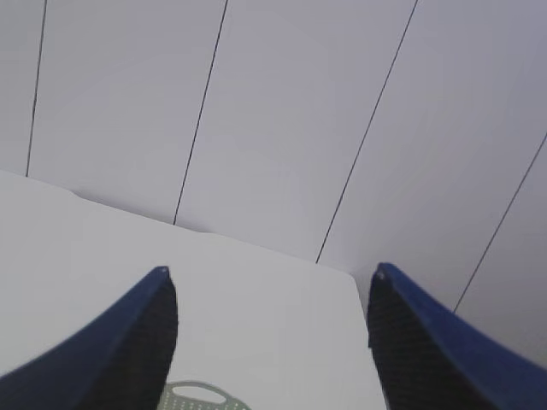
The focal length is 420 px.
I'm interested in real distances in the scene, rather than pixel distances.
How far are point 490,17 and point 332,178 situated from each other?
0.478m

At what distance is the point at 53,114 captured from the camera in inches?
40.77

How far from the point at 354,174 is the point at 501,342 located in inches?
25.16

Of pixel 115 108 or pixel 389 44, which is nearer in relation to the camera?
pixel 389 44

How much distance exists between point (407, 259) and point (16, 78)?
1.066m

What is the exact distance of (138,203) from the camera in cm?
109.9

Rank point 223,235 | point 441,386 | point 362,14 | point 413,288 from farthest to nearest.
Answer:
point 223,235
point 362,14
point 413,288
point 441,386

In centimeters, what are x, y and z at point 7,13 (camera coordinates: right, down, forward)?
(-61.4, -40.1, 96.6)

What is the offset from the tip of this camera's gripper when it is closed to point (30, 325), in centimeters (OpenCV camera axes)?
(-38.5, 19.1, 54.7)

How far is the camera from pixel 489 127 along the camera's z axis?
37.88 inches

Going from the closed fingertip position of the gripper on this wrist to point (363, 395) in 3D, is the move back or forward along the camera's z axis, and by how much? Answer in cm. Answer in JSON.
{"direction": "forward", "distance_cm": 61.1}

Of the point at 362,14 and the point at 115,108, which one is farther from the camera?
the point at 115,108

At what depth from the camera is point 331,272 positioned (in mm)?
1102

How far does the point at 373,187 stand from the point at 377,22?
1.236ft

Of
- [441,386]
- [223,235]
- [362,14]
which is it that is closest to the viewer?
[441,386]

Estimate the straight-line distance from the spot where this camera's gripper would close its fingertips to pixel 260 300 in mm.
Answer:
808

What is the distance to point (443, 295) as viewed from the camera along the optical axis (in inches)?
44.25

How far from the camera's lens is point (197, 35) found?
94.0cm

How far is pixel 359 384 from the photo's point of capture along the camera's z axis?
0.754 m

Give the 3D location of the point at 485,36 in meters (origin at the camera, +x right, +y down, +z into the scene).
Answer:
(0.447, -0.322, 0.897)

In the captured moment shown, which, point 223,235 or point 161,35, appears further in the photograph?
point 223,235

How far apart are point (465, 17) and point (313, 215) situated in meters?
0.556

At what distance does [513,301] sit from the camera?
3.655 feet

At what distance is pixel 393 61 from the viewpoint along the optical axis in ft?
3.048

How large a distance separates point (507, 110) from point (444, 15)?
25.7 centimetres

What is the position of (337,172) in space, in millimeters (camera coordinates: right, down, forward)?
(152, -37, 1028)

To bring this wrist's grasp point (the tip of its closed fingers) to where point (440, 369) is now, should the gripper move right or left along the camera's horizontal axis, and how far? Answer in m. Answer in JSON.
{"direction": "right", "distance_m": 0.031}
